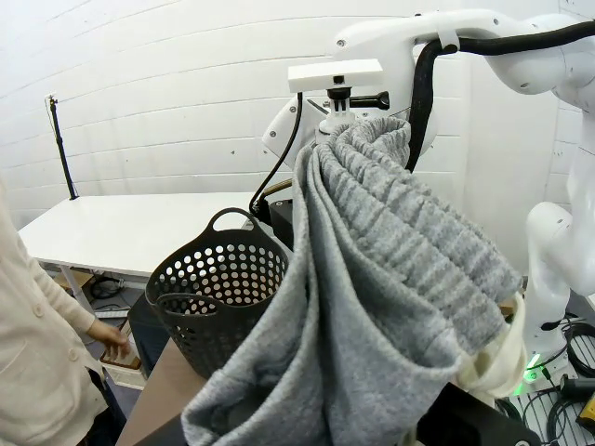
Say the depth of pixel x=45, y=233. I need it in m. 1.164 m
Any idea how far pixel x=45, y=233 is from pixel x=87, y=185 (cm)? 79.6 cm
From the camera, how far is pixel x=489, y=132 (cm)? 143.6 cm
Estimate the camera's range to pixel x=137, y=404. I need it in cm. 50.4 cm
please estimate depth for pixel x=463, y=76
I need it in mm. 1336 mm
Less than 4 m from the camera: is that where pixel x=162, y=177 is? yes
